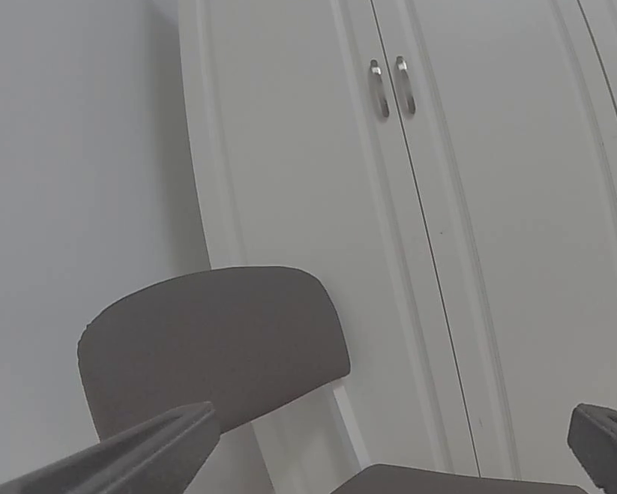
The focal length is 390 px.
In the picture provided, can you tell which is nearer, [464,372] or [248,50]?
[464,372]

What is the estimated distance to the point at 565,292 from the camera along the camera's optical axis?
0.572 meters

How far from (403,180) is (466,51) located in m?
0.264

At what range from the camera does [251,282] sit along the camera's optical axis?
57.1 centimetres

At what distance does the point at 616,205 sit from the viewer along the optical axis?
0.540m

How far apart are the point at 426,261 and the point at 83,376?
0.517 m

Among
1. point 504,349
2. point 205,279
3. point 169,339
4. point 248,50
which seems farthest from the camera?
point 248,50

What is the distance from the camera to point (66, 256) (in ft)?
2.150

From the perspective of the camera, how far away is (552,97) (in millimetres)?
563

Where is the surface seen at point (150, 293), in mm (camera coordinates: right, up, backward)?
(-196, -58, -478)

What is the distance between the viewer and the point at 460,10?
59.7 cm

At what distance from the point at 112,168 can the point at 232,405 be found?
585 millimetres

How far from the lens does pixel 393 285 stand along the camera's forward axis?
64.7cm

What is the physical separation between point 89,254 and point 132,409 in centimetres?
40.0

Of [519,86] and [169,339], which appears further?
[519,86]

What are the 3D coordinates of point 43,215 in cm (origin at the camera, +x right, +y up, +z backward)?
(-45.8, 4.6, -61.9)

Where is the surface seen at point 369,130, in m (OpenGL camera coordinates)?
(0.101, 0.202, -0.648)

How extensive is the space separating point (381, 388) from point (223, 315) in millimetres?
314

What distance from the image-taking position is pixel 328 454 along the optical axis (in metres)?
0.689

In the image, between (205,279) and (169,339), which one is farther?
(205,279)

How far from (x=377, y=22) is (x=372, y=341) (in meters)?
0.575

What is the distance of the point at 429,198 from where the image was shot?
627 mm

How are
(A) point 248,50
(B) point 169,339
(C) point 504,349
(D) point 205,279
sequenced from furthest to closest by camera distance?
(A) point 248,50 → (C) point 504,349 → (D) point 205,279 → (B) point 169,339
